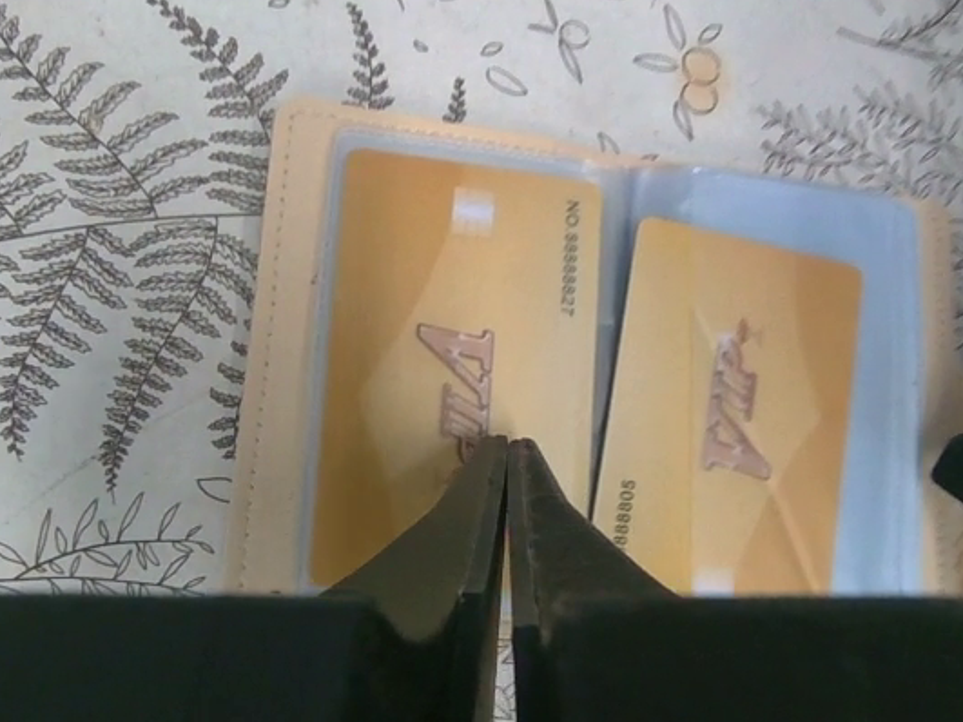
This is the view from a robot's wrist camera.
Operator: How far ahead of the fingertips is the wallet at (456, 236), measured along the gripper's pointing direction?
Robot: 3.9 centimeters
Operator: Is the closest approach of the TCP's axis to the wallet at (456, 236) within 5 centimeters? Write 1 for yes and 0 for no.
Robot: 1
Operator: Check whether the gold card at (733, 372) lies right of the TCP. Write 1 for yes and 0 for no.
Robot: 1
Operator: To center the gripper on the card holder at (882, 233), go left or right?
Robot: right
Operator: How far forward along the approach axis does the card holder at (882, 233) sit relative to the gripper's fingertips?
Robot: 5.7 centimeters
Operator: What depth does the camera see the gold card at (733, 372) at?
Robot: 16.6 centimeters
